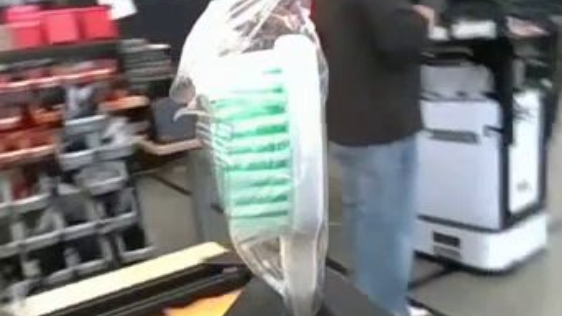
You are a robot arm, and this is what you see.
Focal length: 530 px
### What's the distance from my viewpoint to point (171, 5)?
4.74 m.

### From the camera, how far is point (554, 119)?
2.48 m.

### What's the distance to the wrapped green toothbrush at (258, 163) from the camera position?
0.09 m.

